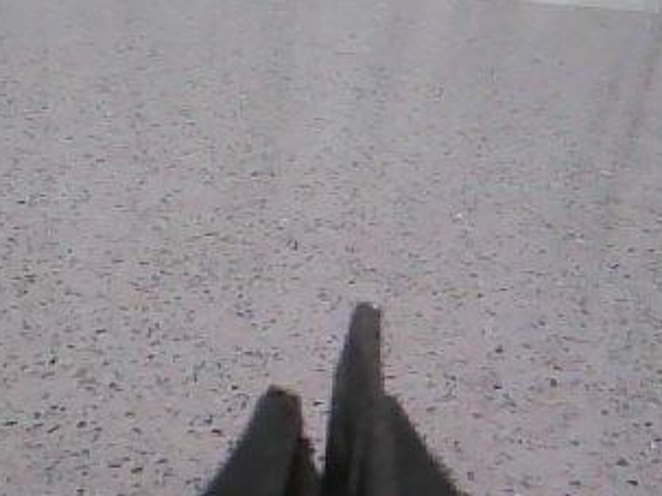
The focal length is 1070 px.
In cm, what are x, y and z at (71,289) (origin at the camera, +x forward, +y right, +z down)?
(32.0, -7.7, 1.2)

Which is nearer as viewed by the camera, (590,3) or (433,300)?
(433,300)

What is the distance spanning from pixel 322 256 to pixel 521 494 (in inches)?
4.96

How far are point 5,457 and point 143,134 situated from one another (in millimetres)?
220

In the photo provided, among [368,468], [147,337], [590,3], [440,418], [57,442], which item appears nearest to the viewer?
[368,468]

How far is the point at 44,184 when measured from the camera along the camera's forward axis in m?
0.39

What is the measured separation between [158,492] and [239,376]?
0.05 m

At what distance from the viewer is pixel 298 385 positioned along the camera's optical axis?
283 millimetres

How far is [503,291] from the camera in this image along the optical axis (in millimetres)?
342

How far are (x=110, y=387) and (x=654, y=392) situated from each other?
14.7cm

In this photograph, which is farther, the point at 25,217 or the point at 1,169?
the point at 1,169

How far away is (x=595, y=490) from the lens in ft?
0.83

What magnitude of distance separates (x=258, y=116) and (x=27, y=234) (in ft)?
0.50

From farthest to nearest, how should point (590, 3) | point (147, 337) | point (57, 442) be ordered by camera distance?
1. point (590, 3)
2. point (147, 337)
3. point (57, 442)

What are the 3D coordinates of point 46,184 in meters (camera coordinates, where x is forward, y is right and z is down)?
(0.388, -0.102, -0.023)

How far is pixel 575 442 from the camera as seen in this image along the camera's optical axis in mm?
271

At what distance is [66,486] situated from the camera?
0.786 feet

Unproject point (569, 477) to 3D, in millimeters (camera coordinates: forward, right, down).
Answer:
(258, 57, 55)

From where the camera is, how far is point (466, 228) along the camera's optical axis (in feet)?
1.26

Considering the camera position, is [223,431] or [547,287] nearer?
[223,431]

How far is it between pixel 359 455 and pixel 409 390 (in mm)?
183

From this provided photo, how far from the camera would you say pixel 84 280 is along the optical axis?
326mm

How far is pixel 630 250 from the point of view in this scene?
38.0 cm
